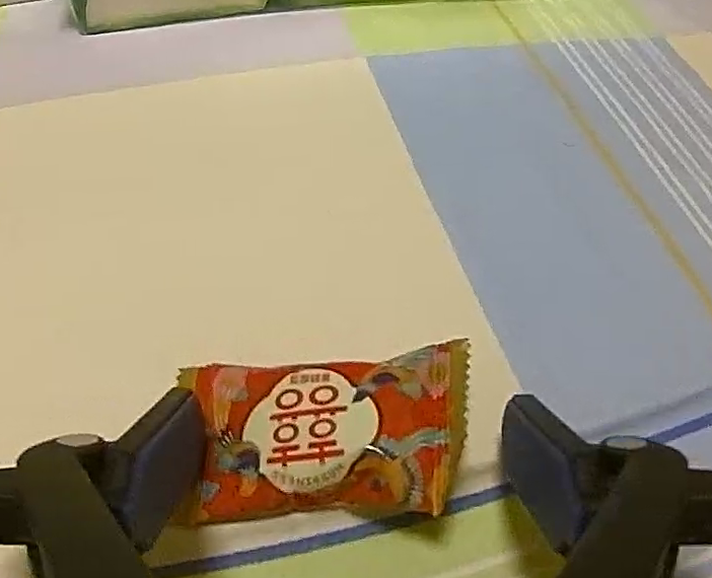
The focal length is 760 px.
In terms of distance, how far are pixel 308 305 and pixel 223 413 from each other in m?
0.048

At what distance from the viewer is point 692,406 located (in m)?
0.187

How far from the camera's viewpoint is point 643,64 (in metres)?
0.298

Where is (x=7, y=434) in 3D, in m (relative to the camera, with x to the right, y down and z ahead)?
(-0.082, 0.036, 0.164)

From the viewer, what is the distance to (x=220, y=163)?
23.3 centimetres

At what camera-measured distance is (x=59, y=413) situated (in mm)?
171

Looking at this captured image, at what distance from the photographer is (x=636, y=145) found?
259 mm

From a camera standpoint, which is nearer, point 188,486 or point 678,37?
point 188,486

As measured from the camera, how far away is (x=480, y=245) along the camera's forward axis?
21.9 centimetres

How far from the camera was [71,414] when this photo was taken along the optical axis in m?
0.171

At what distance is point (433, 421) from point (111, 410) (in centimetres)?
7.6

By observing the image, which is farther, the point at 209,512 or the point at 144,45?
the point at 144,45

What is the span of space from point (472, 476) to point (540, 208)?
9.7 cm

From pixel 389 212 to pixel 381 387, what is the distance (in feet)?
0.251

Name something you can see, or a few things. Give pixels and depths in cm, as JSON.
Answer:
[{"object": "cloth", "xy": [195, 210], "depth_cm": 21.8}]

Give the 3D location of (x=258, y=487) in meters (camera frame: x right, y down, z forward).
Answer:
(-0.020, 0.041, 0.153)

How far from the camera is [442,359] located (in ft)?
0.546

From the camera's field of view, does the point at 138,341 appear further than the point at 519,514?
Yes
